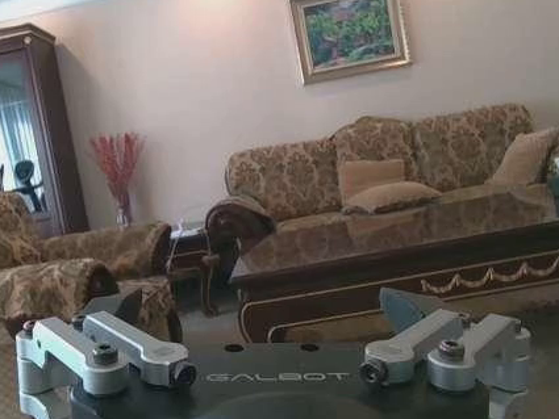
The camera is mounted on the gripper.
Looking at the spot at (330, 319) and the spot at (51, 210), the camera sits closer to the spot at (330, 319).
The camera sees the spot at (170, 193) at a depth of 3.85 m.
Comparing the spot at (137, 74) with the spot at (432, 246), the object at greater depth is the spot at (137, 74).
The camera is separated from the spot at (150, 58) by 3.77 m.
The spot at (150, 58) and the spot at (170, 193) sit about 1.03 m from each other.
